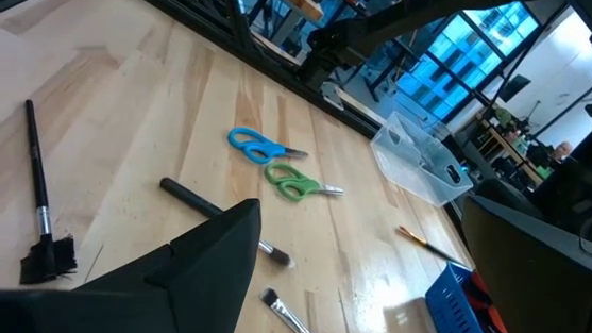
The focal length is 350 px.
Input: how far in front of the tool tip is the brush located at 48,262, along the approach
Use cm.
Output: Something like 6.5 centimetres.
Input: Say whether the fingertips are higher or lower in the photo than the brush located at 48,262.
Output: The fingertips are higher in the photo.
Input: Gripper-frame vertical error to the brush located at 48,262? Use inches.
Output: Move the gripper 2.7 inches down.
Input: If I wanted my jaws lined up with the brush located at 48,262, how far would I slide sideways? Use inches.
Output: That's 6.9 inches to the left.
